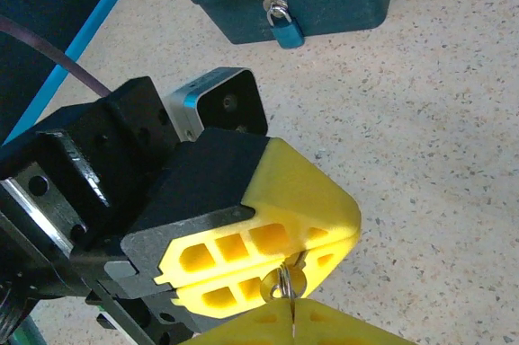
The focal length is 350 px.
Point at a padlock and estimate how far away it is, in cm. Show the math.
Location: (284, 27)
Opposite edges: (272, 6), (295, 47)
Size in pixels = √((295 − 272)² + (47 − 6)²) = 47 px
Real size ≈ 4.3 cm
Depth = focal length × real size / size in pixels = 350 × 4.3 / 47 = 32.0 cm
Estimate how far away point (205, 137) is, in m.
0.13
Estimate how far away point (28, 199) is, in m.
0.10
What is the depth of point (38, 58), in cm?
55.6
